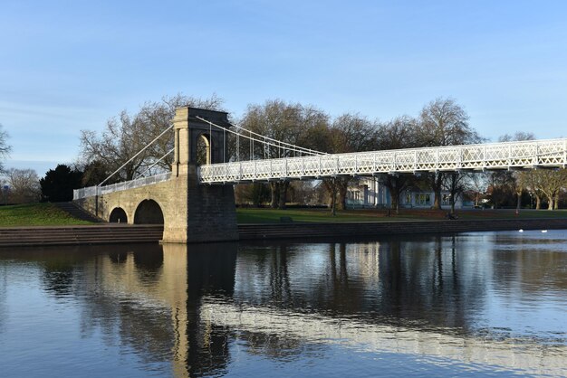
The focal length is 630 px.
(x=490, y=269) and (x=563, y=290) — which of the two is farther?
(x=490, y=269)

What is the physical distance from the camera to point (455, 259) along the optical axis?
36.3 meters

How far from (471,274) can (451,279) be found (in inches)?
90.0

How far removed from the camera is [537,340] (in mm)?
15703

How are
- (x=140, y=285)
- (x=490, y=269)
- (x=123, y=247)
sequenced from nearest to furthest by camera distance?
(x=140, y=285)
(x=490, y=269)
(x=123, y=247)

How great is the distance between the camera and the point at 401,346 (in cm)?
1496

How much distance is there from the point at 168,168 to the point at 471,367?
53918mm

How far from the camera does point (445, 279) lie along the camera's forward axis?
27250 mm

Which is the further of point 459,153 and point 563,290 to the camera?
point 459,153

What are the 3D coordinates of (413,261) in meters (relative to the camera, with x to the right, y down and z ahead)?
(7.08, 3.97, 34.56)

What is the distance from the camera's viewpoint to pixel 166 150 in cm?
6384

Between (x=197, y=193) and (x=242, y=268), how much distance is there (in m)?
17.7

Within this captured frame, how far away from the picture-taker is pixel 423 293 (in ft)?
76.6

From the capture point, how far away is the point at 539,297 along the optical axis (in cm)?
2217

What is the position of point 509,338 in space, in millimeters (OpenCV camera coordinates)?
(5652, 3749, 15867)

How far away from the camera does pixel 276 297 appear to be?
22578 mm

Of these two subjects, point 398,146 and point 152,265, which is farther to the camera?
point 398,146

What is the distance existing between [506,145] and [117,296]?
791 inches

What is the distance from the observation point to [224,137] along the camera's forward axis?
5062 centimetres

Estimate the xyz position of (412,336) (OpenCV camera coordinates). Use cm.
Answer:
(325, 373, 1597)

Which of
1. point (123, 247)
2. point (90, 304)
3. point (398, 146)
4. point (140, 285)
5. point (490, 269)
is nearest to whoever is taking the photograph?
point (90, 304)

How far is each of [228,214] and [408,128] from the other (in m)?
34.0

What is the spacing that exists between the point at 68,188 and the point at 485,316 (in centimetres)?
5866
